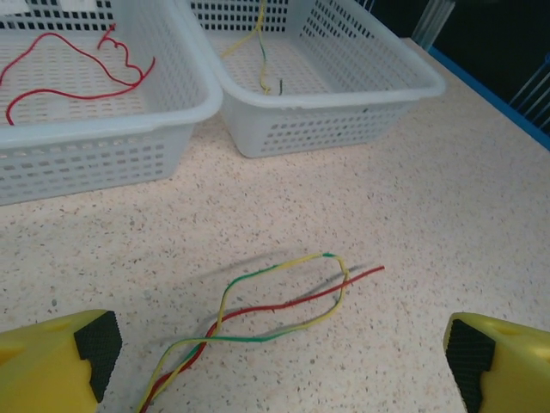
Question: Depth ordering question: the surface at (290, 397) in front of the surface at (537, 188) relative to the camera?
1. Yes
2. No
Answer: 1

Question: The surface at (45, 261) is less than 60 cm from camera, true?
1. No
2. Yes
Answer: 2

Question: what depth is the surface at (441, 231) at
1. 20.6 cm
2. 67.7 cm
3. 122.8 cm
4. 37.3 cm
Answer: 4

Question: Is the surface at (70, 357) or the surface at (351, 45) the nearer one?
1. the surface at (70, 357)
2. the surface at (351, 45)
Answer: 1

